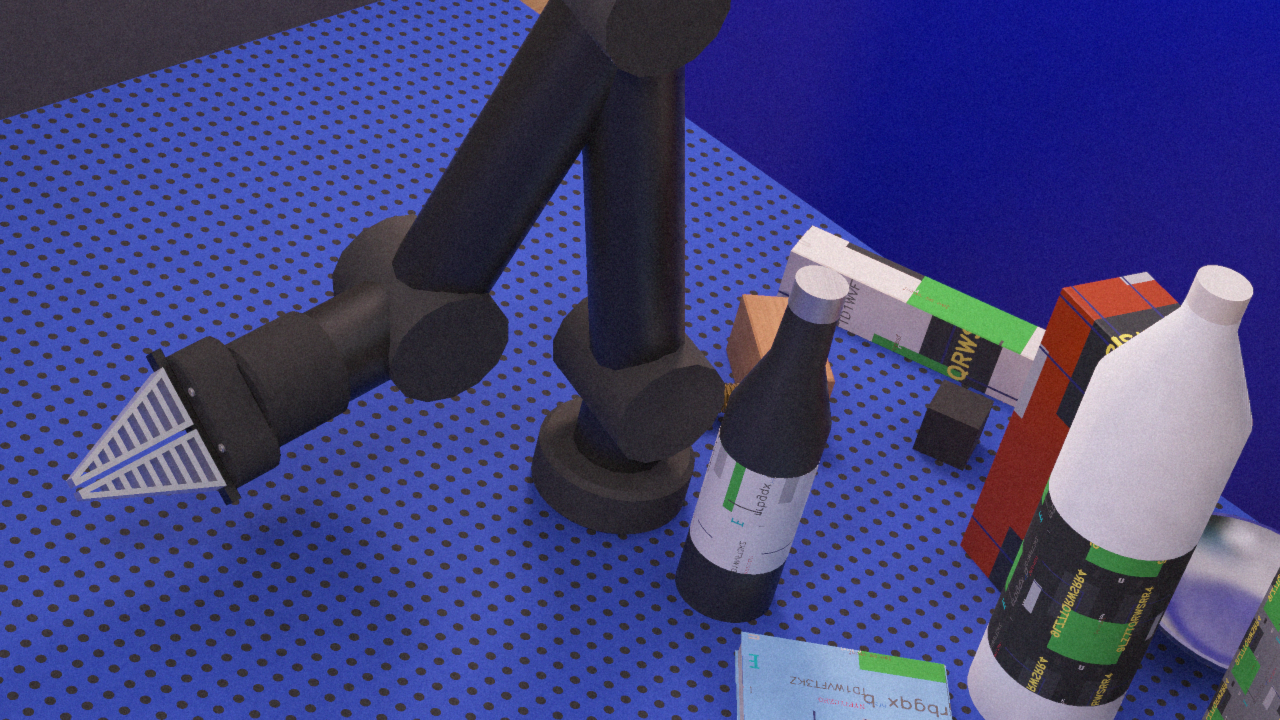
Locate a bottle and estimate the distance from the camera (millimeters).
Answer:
(764,461), 1380 millimeters

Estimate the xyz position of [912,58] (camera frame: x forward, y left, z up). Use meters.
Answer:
(2.117, -0.233, 0.258)

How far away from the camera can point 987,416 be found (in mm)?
1621

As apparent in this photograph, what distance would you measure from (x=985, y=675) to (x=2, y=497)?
573 millimetres

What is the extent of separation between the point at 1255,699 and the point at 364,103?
0.784 meters

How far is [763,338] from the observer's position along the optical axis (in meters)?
1.598

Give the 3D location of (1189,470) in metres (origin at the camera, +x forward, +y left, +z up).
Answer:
(1.296, -0.288, -0.058)

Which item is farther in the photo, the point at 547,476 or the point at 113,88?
the point at 113,88

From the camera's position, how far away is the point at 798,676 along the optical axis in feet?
4.623

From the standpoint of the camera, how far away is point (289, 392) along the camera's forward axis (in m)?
1.333

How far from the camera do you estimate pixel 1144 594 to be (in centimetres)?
135.3

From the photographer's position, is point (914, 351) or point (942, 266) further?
point (942, 266)

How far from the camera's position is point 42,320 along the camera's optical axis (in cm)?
153.6

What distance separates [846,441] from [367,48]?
0.509 meters

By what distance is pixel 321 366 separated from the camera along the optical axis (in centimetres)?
134.4

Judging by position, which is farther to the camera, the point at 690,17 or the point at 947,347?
the point at 947,347

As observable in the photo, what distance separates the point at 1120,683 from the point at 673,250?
1.160 feet

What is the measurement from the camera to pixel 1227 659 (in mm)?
1519
